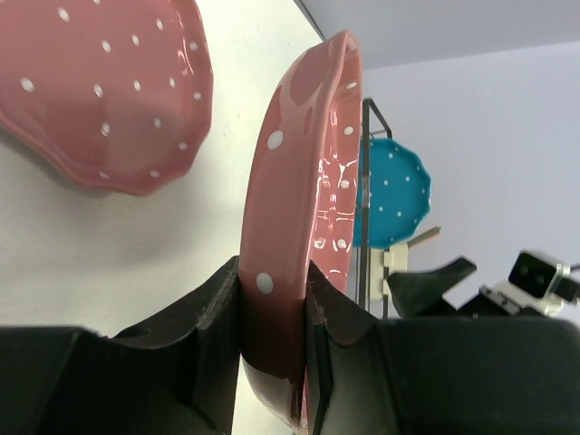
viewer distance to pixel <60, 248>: 21.9 cm
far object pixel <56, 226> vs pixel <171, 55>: Pixel <171, 55>
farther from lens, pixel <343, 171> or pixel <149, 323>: Pixel <343, 171>
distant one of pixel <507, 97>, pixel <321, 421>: Pixel <507, 97>
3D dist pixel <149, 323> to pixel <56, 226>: 17.9 cm
